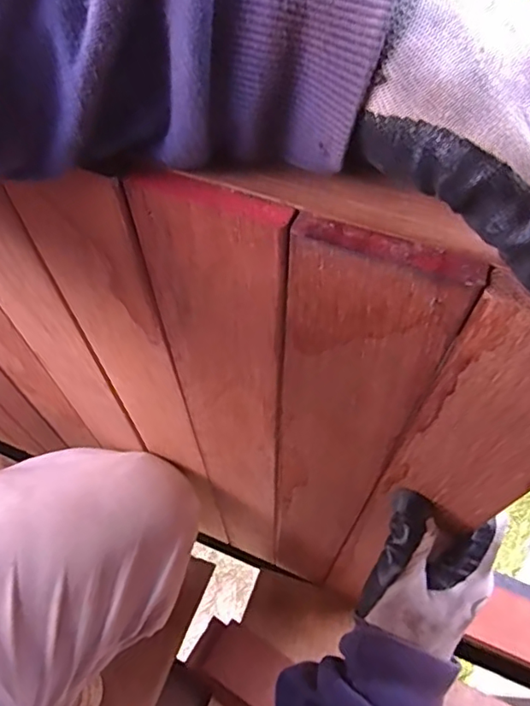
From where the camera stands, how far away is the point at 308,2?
0.14 meters

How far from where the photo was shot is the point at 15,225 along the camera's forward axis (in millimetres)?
253

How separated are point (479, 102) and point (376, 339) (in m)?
0.09

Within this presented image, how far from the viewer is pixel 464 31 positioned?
0.473ft

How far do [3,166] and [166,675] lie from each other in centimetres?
66.2

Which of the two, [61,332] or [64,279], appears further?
[61,332]

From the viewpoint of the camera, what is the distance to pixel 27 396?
0.52 m

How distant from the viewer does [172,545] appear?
1.487 feet

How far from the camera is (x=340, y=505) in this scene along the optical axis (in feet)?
1.32

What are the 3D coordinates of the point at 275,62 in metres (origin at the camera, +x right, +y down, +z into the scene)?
(0.003, -0.082, 0.152)

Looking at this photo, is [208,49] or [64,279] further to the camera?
[64,279]

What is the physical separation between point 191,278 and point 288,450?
0.16 metres

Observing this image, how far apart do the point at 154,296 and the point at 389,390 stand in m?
0.12

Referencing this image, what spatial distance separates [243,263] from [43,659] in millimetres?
361

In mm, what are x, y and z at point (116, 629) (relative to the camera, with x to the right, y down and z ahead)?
(-119, 222, 429)

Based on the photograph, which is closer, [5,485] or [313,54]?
[313,54]

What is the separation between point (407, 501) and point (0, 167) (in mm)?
272

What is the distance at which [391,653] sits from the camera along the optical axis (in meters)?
0.33

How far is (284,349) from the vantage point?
249mm

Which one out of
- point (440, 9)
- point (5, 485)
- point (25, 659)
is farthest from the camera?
point (5, 485)

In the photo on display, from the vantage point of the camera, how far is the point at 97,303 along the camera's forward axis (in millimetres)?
291

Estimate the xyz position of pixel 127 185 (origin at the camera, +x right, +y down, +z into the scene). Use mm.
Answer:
(-52, -63, 202)

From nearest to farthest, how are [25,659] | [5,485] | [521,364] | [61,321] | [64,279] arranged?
[521,364]
[64,279]
[61,321]
[25,659]
[5,485]
